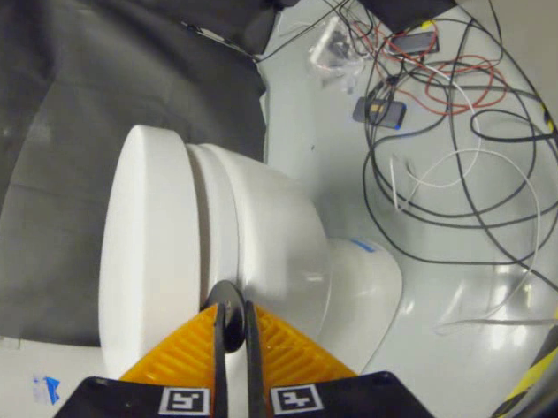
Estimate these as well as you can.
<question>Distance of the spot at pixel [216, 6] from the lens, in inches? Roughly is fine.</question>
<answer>27 inches.</answer>
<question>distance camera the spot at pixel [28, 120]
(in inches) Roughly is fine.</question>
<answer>About 18 inches from the camera.</answer>
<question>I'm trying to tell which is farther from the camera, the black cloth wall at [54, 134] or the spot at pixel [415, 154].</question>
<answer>The black cloth wall at [54, 134], I'd say.</answer>
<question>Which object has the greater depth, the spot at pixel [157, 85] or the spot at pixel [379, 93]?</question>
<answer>It would be the spot at pixel [157, 85].</answer>
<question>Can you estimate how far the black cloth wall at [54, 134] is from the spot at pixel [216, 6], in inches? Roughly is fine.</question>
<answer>I get 26 inches.</answer>
